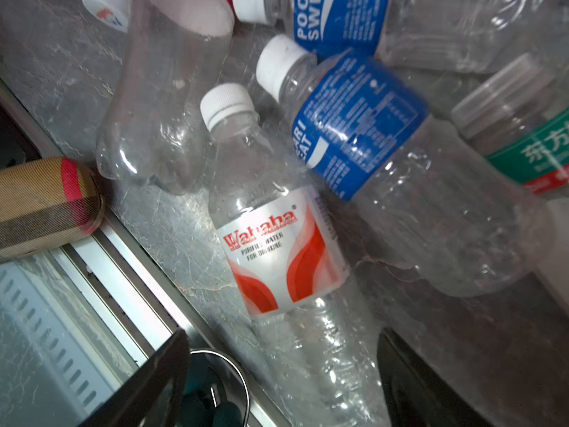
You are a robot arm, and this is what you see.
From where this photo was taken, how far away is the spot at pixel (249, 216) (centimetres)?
The spot at pixel (249, 216) sits about 11.7 cm away.
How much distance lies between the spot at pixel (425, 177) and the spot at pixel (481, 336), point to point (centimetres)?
Around 12.4 cm, point to point.
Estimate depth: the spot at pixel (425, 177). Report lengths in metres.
I'd estimate 0.110 m.
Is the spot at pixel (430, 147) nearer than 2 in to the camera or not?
No.
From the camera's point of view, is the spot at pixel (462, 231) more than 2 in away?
Yes.
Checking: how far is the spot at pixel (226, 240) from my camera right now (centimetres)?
Close to 12.4 cm.
